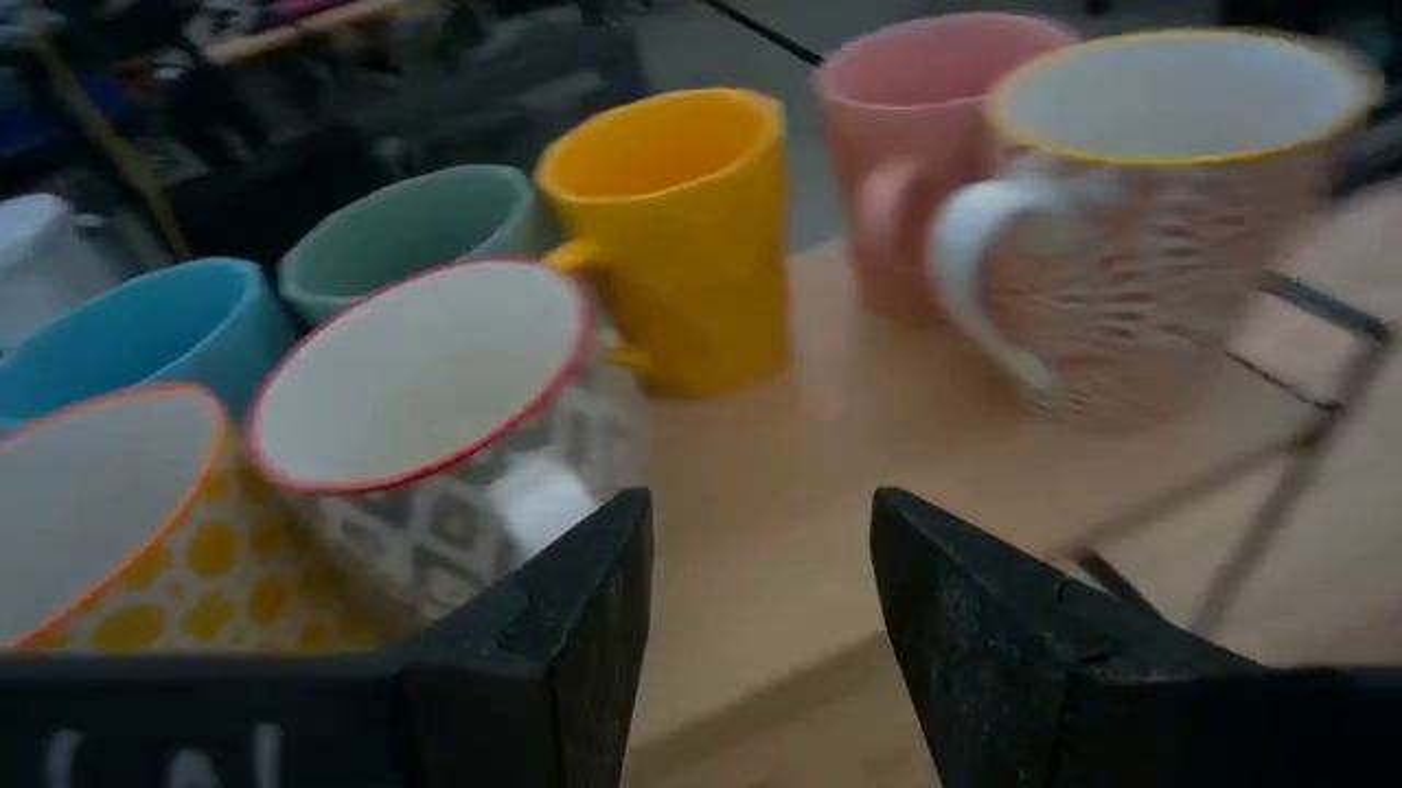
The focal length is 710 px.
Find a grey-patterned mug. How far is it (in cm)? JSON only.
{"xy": [428, 416], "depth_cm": 19.3}
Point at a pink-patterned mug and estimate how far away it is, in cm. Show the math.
Position in the image: (1151, 209)
Opposite edges: (988, 100), (1262, 271)
Apparent size = √((1262 - 988)² + (271 - 100)²) = 323 px
Actual size ≈ 8.6 cm
Distance from the camera = focal length · actual size / apparent size = 710 · 8.6 / 323 = 18.9 cm
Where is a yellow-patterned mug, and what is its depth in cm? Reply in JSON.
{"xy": [110, 526], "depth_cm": 18.6}
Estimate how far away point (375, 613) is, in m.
0.192
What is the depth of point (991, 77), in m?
0.274
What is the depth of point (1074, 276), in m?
0.196
